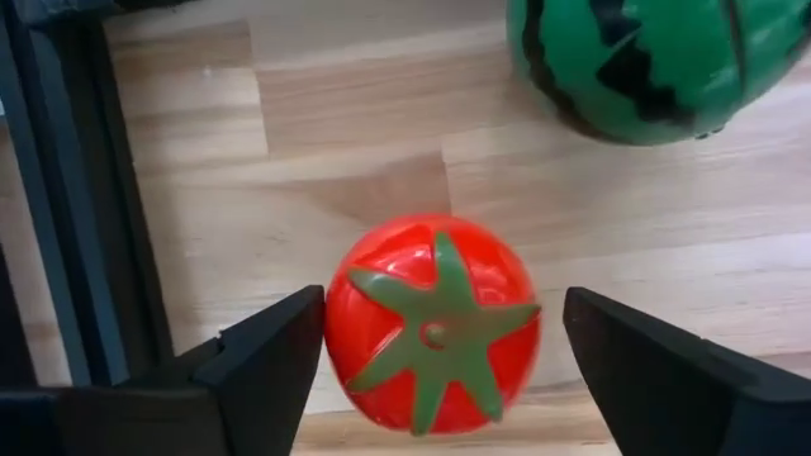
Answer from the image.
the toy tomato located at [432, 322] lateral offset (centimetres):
0.5 to the left
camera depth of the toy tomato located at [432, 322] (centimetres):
9.5
